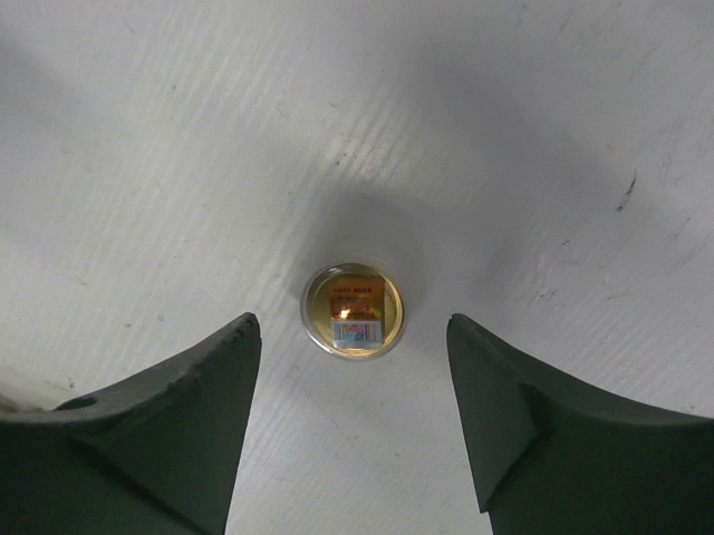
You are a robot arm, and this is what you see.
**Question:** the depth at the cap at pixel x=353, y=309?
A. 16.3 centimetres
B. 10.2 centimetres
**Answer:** A.

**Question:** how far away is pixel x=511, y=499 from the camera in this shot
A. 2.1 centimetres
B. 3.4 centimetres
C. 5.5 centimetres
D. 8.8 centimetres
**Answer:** D.

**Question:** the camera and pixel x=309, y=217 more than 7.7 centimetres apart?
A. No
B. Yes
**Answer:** B.

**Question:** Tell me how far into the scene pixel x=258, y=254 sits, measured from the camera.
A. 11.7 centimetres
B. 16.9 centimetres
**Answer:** B.

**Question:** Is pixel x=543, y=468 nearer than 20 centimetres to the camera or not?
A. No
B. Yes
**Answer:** B.

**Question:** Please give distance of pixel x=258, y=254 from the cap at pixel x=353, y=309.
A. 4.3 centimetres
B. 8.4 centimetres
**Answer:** A.

